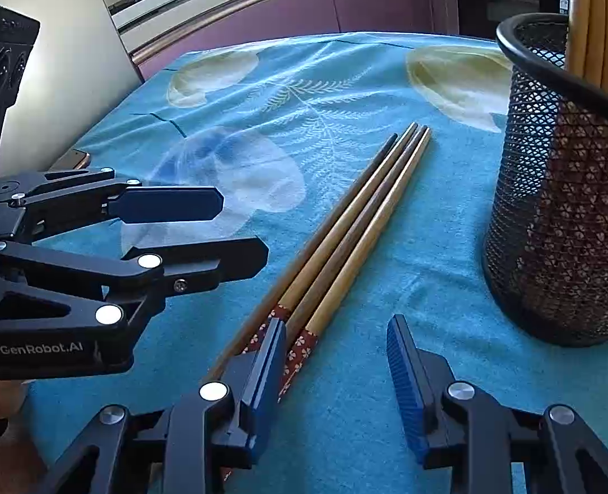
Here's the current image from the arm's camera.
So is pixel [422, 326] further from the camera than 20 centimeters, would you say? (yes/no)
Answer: no
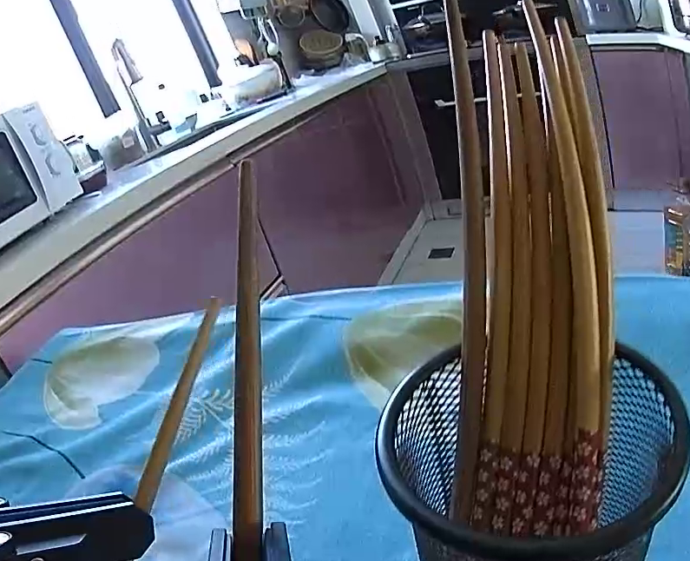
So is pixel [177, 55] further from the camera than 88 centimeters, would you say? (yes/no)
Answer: yes
